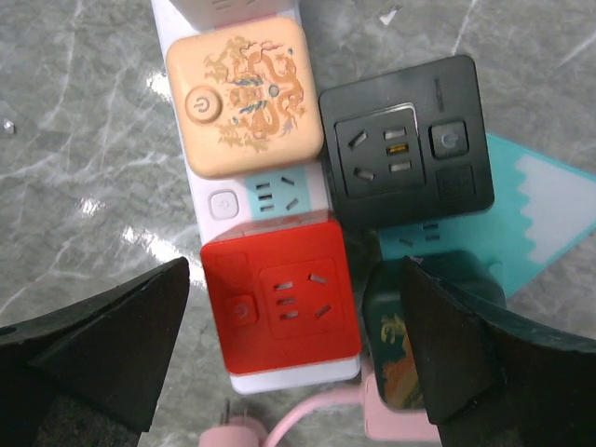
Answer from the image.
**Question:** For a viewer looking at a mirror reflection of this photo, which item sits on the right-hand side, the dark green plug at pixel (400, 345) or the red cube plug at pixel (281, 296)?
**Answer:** the red cube plug

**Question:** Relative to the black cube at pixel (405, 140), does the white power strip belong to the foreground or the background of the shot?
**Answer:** the background

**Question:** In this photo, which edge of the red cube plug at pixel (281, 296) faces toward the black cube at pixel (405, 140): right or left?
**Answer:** right

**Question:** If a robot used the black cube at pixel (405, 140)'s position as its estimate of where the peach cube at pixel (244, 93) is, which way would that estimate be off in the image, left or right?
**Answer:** right

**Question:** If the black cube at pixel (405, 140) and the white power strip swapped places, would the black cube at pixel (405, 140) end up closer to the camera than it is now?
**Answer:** no

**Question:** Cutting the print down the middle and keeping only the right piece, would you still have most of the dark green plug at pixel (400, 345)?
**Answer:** yes

